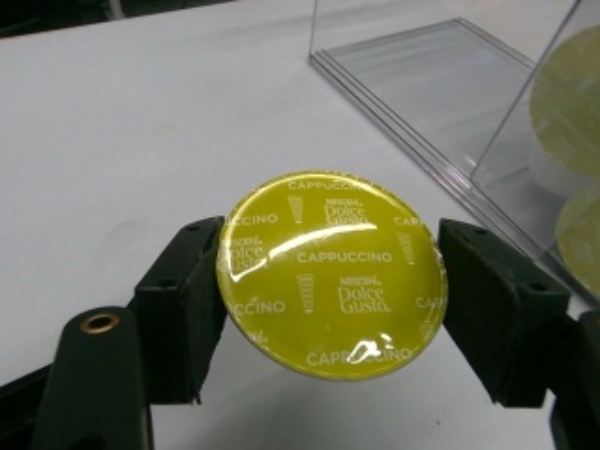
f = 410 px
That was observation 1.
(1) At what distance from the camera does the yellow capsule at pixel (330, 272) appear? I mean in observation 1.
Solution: ~0.091 metres
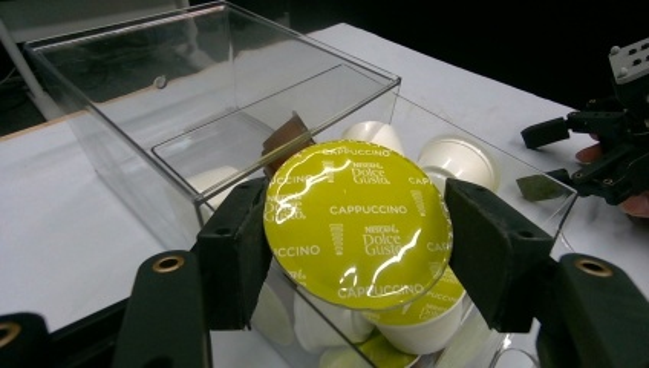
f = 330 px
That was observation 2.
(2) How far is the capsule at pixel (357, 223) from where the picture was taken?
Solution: ~0.090 metres
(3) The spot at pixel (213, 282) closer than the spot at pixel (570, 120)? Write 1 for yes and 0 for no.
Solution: 1
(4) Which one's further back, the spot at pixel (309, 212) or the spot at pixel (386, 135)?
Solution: the spot at pixel (386, 135)
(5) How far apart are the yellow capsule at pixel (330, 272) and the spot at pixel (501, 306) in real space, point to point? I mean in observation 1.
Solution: ~0.034 metres
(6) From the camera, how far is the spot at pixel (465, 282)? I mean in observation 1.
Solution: ~0.088 metres
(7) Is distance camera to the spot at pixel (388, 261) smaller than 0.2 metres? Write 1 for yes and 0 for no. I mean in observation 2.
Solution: 1
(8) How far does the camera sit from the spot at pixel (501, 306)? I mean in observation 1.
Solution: ~0.075 metres
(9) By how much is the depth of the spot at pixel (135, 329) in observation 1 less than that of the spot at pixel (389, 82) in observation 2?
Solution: 0.151 metres
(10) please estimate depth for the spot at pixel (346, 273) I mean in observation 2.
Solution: ~0.085 metres
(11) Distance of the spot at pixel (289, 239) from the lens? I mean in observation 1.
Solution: ~0.094 metres
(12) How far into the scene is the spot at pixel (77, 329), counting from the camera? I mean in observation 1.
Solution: ~0.064 metres
